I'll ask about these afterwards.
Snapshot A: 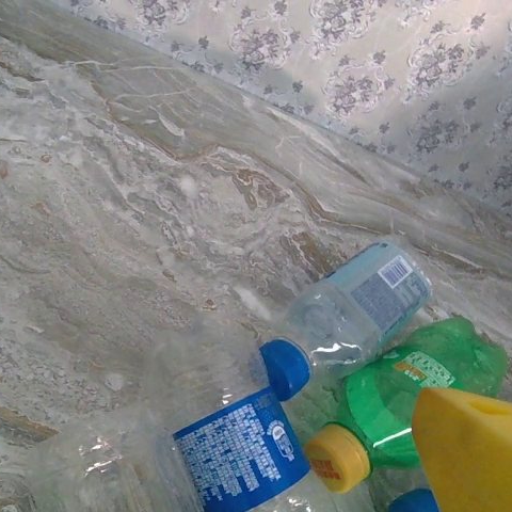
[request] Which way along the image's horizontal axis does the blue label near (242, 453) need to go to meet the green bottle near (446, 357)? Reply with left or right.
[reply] Right.
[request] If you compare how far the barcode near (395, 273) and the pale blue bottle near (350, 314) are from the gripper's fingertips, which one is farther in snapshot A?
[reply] The barcode.
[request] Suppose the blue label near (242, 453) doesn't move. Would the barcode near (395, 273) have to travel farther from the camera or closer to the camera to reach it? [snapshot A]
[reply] Closer.
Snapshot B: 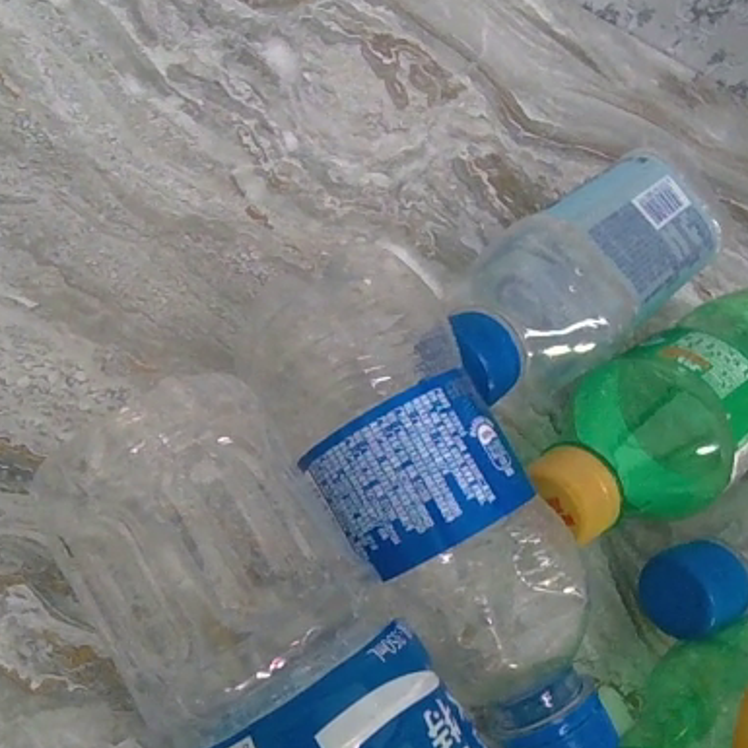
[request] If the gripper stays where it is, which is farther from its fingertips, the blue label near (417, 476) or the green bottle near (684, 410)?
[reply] The green bottle.
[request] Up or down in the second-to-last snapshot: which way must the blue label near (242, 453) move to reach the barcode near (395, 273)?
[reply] Up.
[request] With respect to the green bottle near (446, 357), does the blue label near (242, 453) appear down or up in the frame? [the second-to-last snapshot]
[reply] Down.
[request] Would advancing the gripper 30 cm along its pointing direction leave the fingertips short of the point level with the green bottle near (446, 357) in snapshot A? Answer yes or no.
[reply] No.
